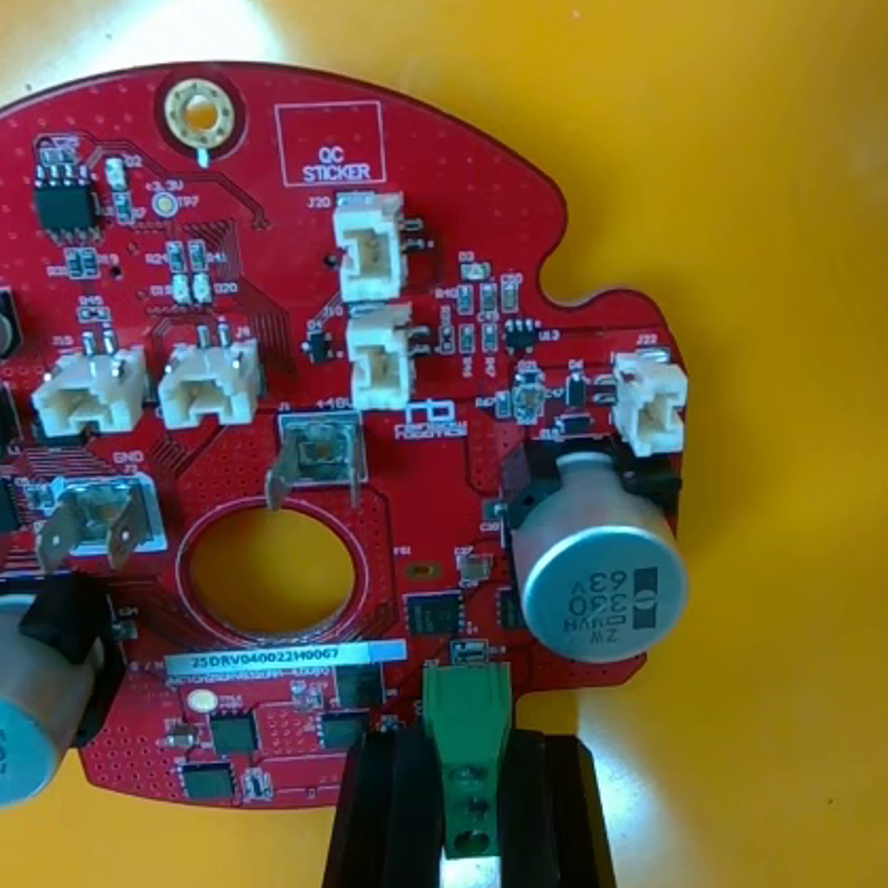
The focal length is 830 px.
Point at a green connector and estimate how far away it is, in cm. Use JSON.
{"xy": [466, 690], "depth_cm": 9.4}
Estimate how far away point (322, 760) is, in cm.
10.2
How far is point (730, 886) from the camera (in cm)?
11.2
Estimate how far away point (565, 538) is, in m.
0.078
